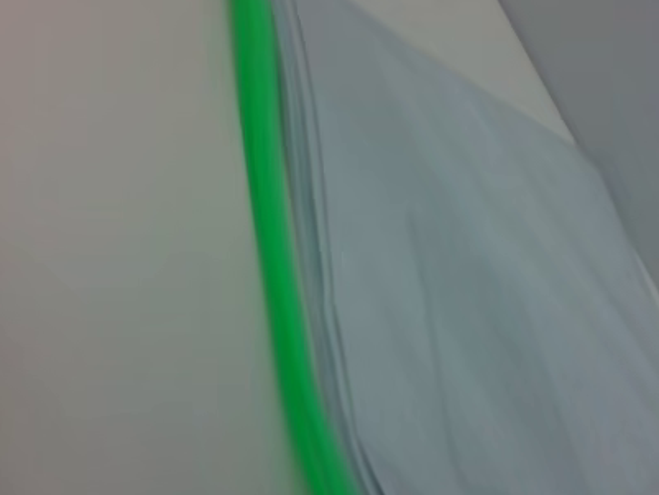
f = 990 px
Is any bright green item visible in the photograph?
Yes, a bright green item is visible.
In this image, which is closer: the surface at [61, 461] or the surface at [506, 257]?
the surface at [61, 461]
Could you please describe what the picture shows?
The picture is a blurry close-up of a curved, bright green strip running alongside a flat, bluish-grey sheet-like item with layered edges, on a pale surface.
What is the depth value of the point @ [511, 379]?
321 mm
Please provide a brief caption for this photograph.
Green strip beside grey sheet-like material
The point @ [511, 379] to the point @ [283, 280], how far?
98 mm
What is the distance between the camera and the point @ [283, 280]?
262 mm
